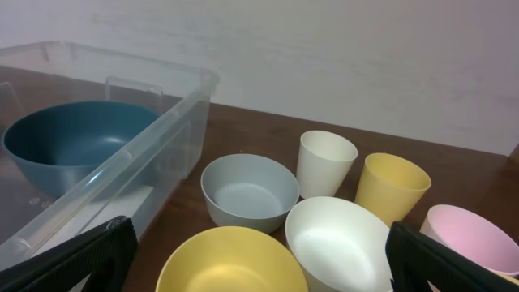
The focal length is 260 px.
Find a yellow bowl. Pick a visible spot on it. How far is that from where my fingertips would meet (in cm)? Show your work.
Where the fingertips would meet: pixel (256, 241), depth: about 9.5 cm
Yellow bowl: pixel (231, 259), depth: about 26.2 cm
Forward = object depth - fingertip depth = 26.2 - 9.5 = 16.7 cm
Right of the fingertips: about -2.5 cm
Down from the fingertips: about 8.0 cm
Straight-line distance = sqrt(forward^2 + right^2 + down^2) = sqrt(16.7^2 + (-2.5)^2 + 8.0^2) = 18.7 cm
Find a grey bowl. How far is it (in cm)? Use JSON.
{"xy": [249, 185], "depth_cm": 38.0}
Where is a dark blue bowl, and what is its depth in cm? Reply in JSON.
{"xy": [60, 141], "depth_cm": 34.9}
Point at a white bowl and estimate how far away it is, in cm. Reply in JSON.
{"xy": [337, 234], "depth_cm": 31.9}
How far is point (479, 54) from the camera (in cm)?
51.3
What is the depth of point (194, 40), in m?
0.556
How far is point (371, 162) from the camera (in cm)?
34.0
